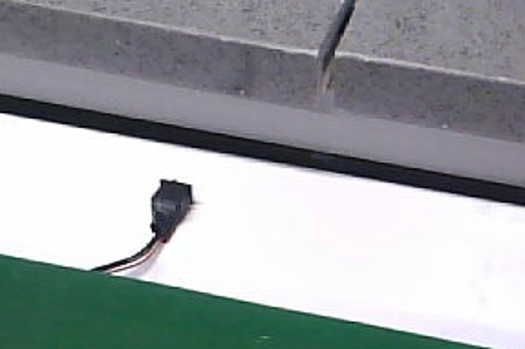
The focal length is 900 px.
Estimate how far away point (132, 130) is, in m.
0.601
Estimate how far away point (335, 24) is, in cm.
53.0
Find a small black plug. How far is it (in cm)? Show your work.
Location: (171, 201)
Edges: (172, 181), (172, 234)
Size in the image = 234 − 181 = 53 px
Actual size ≈ 3.3 cm
Depth = focal length × actual size / size in the image = 900 × 3.3 / 53 = 56.0 cm
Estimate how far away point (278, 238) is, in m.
0.532
